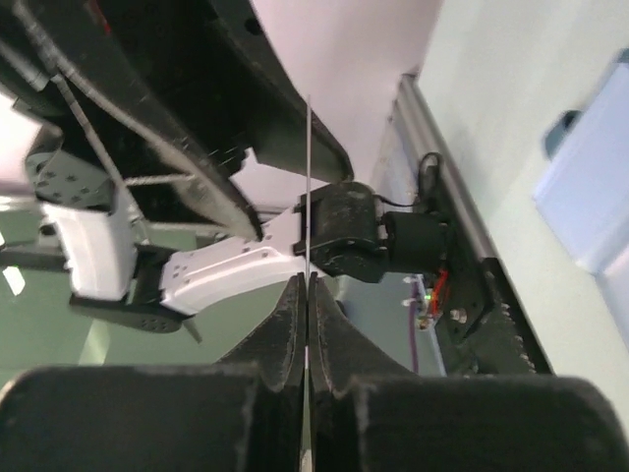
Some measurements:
The distance from the camera to pixel (234, 19) is 180 mm.
The distance from the camera to pixel (1, 119) is 618 mm.
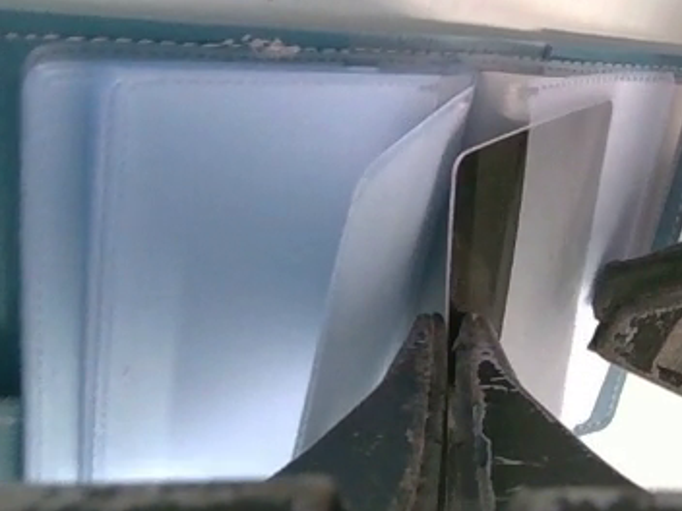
The distance from the camera to pixel (204, 341) is 131 mm.
The distance from the camera to pixel (119, 43) is 113 mm.
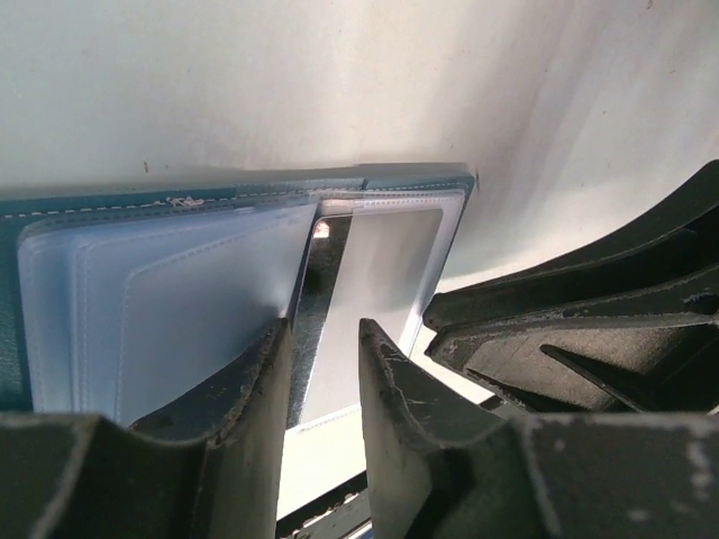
The distance from the camera to pixel (253, 362) is 104 mm.
The distance from the camera to pixel (611, 91) is 236 mm.
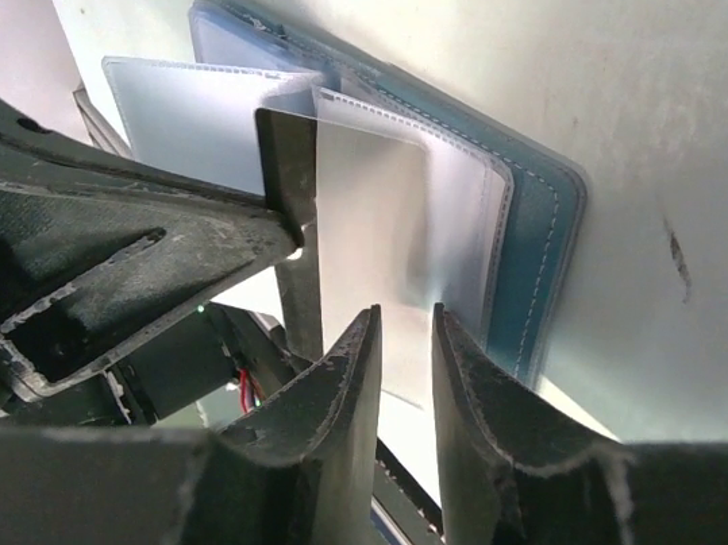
The distance from the camera to pixel (503, 153) is 109 mm.
The distance from the camera to pixel (309, 385) is 95 mm.
